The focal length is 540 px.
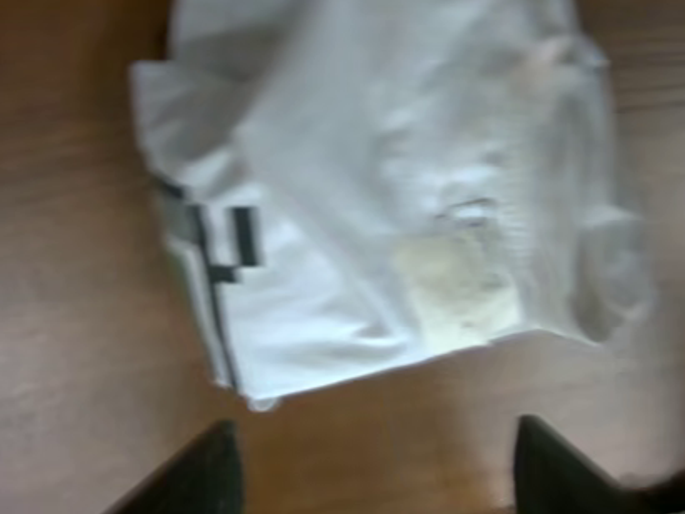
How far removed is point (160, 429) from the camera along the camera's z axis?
1.056 ft

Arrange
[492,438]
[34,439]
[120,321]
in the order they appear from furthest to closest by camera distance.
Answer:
[492,438] → [34,439] → [120,321]

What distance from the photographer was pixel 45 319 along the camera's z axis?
27.7 centimetres

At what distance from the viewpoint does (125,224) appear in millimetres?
255

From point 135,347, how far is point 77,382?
0.040 m

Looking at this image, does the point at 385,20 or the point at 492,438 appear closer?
the point at 385,20

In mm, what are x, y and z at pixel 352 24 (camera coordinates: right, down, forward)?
(4, -91, 212)

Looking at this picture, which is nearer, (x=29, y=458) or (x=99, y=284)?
(x=99, y=284)

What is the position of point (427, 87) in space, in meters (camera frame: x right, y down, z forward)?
(0.036, -0.070, 0.223)

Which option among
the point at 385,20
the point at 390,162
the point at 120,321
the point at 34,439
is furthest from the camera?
the point at 34,439

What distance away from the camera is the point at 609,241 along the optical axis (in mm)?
275

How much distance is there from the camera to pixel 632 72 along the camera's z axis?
0.238m

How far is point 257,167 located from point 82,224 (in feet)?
0.303

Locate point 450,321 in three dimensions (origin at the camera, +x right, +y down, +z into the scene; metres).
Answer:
(0.055, 0.032, 0.270)

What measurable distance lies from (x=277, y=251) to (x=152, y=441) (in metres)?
0.166

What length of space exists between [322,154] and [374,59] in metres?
0.043

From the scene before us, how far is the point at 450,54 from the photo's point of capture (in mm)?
217

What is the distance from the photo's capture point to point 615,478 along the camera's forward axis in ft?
1.285

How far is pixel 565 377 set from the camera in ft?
1.094

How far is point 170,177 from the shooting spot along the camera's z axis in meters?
0.219

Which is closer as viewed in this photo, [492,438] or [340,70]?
[340,70]

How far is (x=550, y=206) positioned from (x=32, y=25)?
9.09 inches

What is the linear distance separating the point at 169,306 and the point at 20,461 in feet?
0.466
